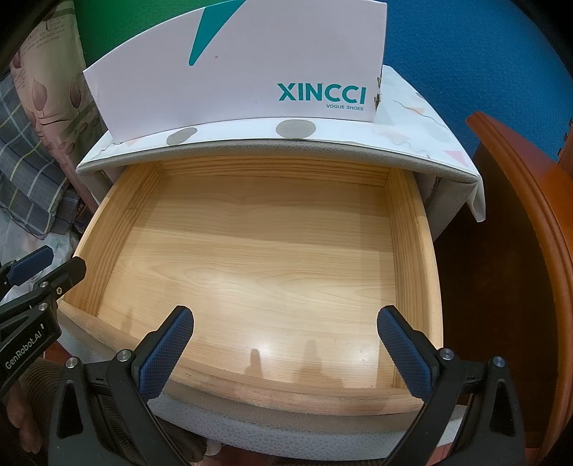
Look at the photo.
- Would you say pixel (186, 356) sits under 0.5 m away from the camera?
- yes
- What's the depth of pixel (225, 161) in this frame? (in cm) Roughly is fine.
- Pixel (225, 161) sits about 32 cm away.
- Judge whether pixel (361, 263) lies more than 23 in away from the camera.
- no
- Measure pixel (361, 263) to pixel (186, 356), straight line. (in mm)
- Close to 225 mm.
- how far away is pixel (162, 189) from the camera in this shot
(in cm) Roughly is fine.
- I'd say 34 cm.
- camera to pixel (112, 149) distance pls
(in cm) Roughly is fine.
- The camera is 19 cm from pixel (112, 149).
